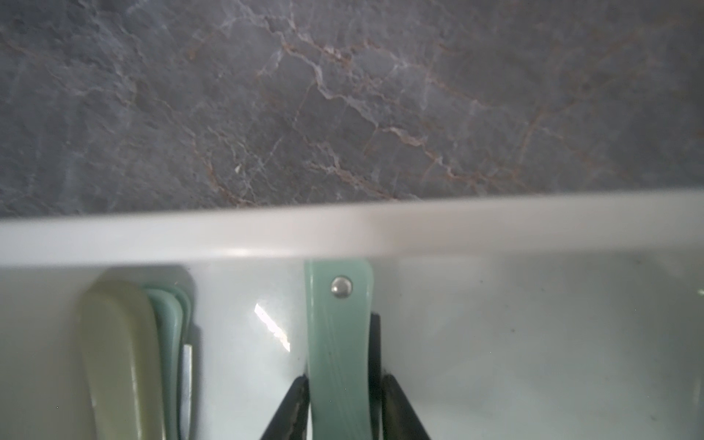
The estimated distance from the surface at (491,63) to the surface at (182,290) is 6 in.
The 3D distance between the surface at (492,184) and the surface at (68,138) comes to 7 in.
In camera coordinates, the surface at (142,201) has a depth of 4 in.
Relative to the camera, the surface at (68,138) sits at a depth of 4 in.
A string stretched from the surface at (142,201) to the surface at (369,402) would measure 4 in.
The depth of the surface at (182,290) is 4 in.
